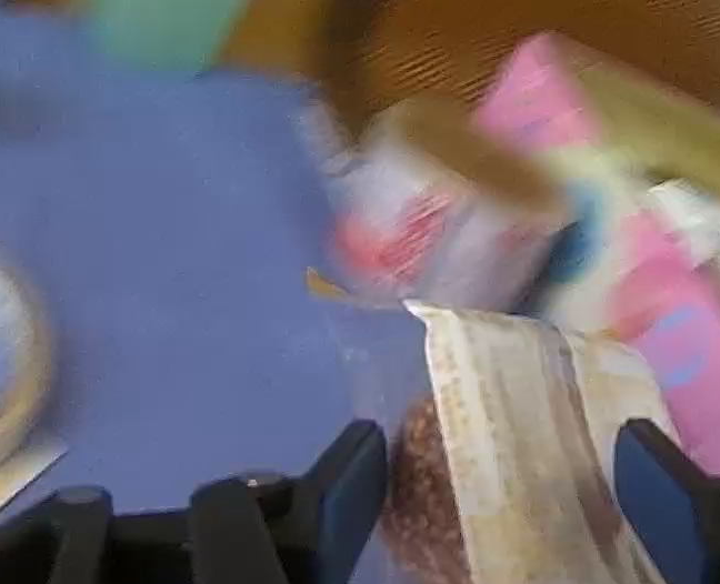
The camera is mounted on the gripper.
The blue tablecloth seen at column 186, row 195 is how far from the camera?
Roughly 326 mm from the viewpoint.
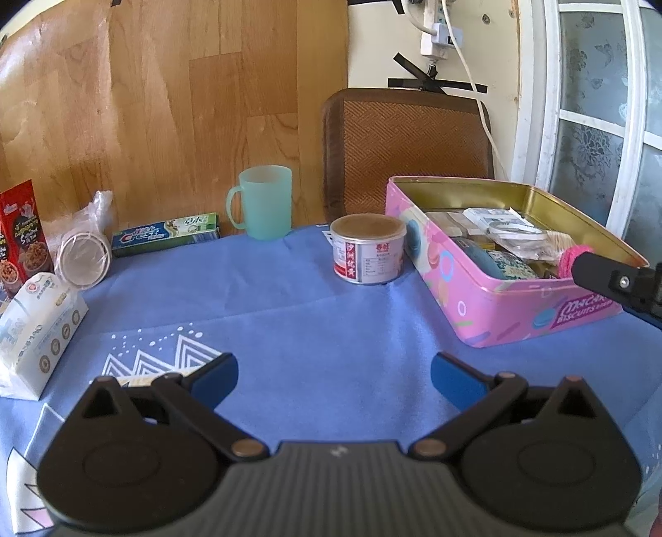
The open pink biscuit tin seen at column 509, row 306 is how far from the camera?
Roughly 229 mm from the viewpoint.
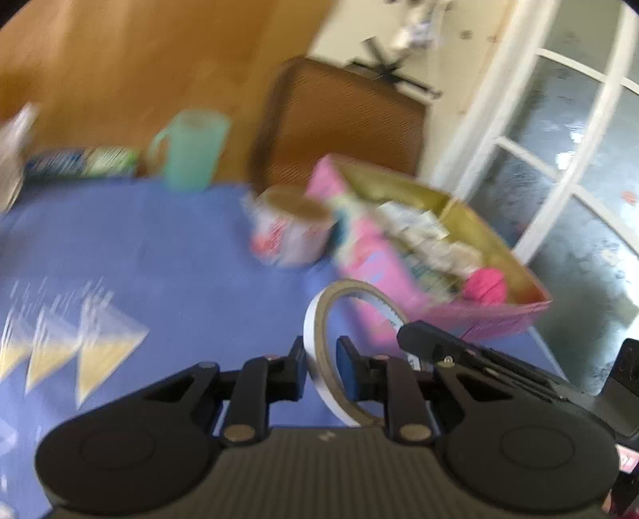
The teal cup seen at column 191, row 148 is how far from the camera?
Roughly 350 mm from the viewpoint.
